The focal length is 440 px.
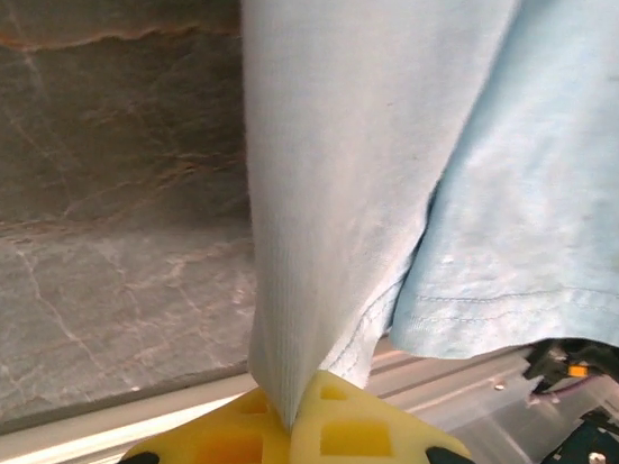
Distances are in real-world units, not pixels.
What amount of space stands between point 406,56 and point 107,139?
75 millimetres

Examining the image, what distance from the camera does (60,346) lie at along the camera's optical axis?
120mm

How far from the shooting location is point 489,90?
13.3 cm

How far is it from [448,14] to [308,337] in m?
0.086

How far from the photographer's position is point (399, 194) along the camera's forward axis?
0.452 ft

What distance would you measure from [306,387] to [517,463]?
706mm

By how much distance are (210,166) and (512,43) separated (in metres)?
0.091

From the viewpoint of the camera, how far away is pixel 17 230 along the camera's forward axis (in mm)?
96

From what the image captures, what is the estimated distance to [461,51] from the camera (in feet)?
0.389

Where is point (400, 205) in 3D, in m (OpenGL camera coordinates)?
(0.028, 0.008, -0.141)

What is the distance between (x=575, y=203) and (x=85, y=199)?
175 millimetres

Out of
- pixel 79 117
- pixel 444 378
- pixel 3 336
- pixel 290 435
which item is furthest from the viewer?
pixel 444 378

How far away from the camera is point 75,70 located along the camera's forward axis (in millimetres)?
84

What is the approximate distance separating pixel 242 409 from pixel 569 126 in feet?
0.470

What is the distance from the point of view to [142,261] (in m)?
0.117

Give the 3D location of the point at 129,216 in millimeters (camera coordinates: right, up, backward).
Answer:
(-45, 4, -108)

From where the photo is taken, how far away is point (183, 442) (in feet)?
0.218

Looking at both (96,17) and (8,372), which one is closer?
(96,17)

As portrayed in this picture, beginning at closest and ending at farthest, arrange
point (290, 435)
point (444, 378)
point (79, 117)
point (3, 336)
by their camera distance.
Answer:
point (290, 435), point (79, 117), point (3, 336), point (444, 378)

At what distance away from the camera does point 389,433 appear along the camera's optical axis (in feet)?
0.227

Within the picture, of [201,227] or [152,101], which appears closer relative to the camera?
[152,101]

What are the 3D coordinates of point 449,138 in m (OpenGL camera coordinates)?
(0.042, 0.028, -0.135)

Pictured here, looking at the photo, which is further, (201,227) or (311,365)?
(201,227)
